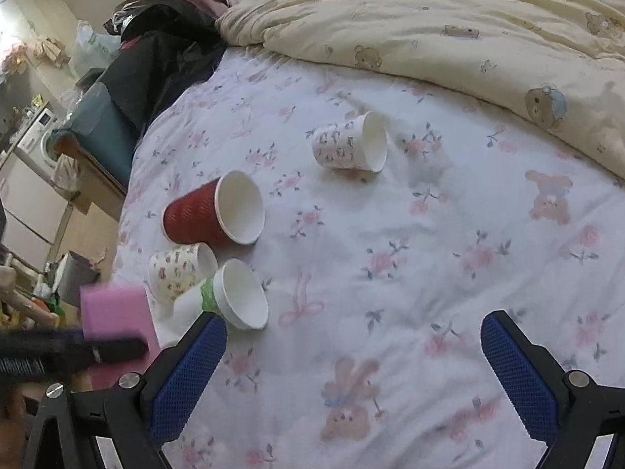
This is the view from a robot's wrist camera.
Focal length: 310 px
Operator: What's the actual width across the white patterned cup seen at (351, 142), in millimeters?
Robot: 91 mm
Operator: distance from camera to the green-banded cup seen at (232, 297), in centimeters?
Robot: 26.3 cm
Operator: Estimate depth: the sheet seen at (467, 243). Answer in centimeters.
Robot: 27.8 cm
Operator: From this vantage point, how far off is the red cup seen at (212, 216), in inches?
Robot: 12.1 in
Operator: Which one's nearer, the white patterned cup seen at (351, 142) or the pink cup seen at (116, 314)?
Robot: the pink cup
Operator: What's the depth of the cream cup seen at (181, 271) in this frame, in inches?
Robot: 11.9 in
